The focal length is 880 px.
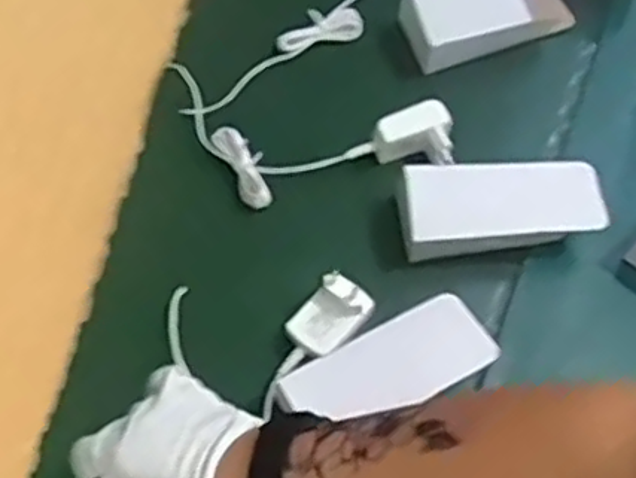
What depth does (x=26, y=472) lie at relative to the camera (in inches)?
6.92

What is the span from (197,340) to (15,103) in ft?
1.521

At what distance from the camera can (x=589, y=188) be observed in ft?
2.242

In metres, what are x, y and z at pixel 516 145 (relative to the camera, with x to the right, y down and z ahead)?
(0.185, -0.087, 0.846)

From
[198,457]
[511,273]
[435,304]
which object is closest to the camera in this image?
[198,457]

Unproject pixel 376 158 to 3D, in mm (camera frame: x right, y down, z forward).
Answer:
(47, -66, 730)

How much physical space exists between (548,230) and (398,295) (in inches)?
4.81

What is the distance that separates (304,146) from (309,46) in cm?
10.9

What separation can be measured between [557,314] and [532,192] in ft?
0.321

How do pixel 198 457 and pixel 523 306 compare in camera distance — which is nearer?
pixel 198 457

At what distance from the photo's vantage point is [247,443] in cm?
47.8

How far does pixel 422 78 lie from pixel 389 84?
2.9 cm

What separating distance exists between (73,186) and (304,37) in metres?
0.604

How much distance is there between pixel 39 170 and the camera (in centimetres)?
20.4

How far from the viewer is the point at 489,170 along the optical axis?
2.244 ft

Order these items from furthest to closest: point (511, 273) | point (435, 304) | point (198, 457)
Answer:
point (511, 273) > point (435, 304) > point (198, 457)

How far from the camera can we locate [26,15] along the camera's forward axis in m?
0.221

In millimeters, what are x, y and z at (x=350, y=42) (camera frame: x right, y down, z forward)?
(28, -172, 786)

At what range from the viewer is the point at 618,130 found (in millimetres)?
814

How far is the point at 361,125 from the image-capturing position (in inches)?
29.21

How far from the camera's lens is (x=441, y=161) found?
0.715 m
